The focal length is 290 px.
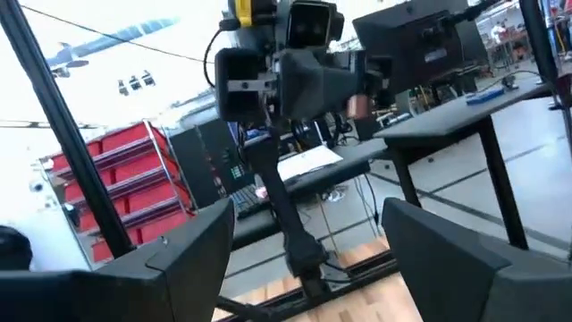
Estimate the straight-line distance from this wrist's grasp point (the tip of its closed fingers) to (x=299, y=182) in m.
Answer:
0.922

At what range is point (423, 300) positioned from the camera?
0.269ft

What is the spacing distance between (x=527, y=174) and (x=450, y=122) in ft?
6.869

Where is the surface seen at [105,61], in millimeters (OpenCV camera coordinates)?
(-2123, -1197, 3421)

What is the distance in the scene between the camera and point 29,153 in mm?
3338

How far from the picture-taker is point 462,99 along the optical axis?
1.426 meters

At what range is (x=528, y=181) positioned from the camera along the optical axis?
239.3 centimetres

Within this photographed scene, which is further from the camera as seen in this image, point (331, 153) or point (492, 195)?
point (492, 195)

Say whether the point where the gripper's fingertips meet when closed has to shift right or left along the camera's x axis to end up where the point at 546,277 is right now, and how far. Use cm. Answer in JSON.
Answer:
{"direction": "right", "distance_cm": 3.7}

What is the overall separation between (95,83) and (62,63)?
0.412 meters

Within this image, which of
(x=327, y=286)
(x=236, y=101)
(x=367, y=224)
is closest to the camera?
(x=236, y=101)

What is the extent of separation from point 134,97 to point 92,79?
50.5 cm

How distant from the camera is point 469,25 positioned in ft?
4.478

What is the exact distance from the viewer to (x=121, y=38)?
3426 mm

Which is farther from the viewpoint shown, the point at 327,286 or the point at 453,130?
the point at 453,130

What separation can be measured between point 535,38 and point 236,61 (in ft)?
4.161

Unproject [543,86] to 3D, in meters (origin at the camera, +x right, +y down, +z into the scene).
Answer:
(0.971, -0.281, 1.070)

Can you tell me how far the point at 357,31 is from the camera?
1.255 meters

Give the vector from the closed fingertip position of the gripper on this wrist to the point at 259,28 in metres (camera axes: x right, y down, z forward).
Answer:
(-0.037, -0.165, 0.208)

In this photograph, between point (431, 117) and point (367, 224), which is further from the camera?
point (367, 224)

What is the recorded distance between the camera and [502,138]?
3.631m

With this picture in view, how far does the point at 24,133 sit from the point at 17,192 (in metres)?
0.689

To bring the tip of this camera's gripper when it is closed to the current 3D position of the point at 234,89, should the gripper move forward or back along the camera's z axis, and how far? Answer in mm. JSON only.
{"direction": "forward", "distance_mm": 171}

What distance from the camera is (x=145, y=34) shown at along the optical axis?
11.386 feet

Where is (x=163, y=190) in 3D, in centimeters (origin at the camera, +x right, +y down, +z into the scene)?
(-140.4, 33.9, 335.5)

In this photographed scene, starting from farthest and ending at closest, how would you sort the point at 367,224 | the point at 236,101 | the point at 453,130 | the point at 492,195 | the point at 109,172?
1. the point at 109,172
2. the point at 367,224
3. the point at 492,195
4. the point at 453,130
5. the point at 236,101

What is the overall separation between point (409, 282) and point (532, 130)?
178.36 inches
